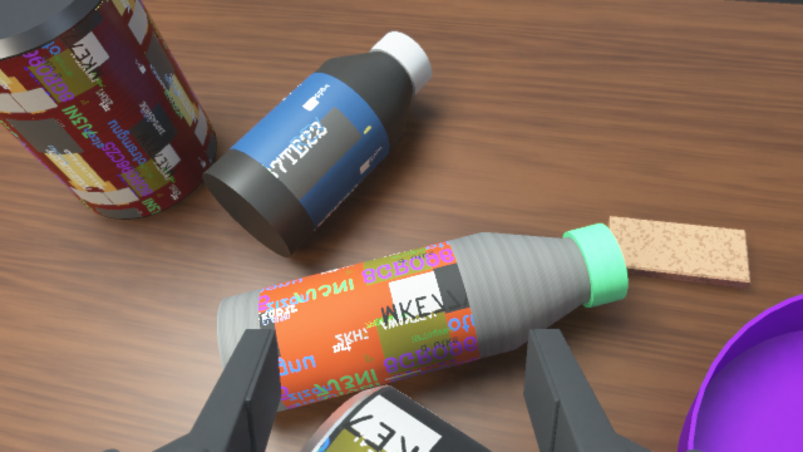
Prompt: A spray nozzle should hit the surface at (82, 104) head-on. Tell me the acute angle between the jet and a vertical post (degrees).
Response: 90

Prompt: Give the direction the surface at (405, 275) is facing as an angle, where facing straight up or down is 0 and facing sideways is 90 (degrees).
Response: 12

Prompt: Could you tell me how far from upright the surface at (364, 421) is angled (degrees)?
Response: 56

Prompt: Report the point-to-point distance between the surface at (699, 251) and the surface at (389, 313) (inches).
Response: 5

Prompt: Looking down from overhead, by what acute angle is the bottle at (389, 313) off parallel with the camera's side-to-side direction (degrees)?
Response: 13

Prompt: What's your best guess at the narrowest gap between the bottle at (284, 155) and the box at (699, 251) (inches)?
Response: 4

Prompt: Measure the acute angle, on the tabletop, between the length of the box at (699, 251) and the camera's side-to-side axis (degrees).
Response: 11

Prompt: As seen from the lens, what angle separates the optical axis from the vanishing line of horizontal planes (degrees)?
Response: 59

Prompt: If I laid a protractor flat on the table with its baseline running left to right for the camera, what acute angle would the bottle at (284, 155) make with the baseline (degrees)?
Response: 51

